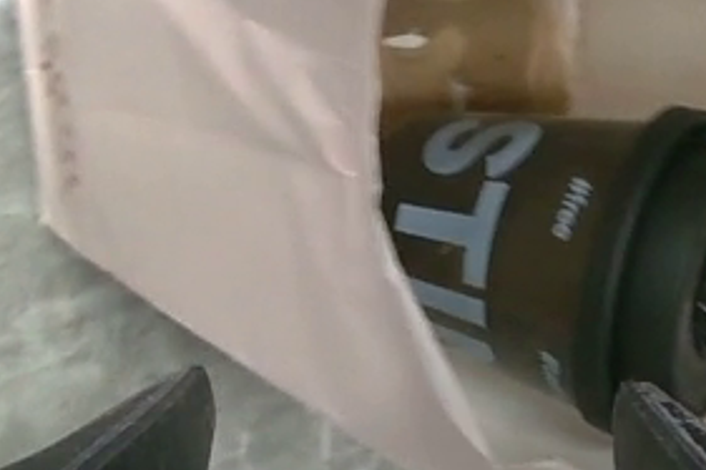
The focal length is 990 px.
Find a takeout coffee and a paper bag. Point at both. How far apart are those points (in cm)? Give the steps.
Takeout coffee: pixel (589, 257), depth ~ 22.4 cm
Paper bag: pixel (204, 18), depth ~ 21.1 cm
Difference in the image plane ~ 9.9 cm
Depth difference = 22.4 - 21.1 = 1.3 cm
Total distance = sqrt(difference in the image plane**2 + depth difference**2) = sqrt(9.9**2 + 1.3**2) = 10.0 cm
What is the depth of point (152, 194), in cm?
25.8
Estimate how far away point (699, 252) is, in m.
0.221
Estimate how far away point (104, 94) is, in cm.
26.8
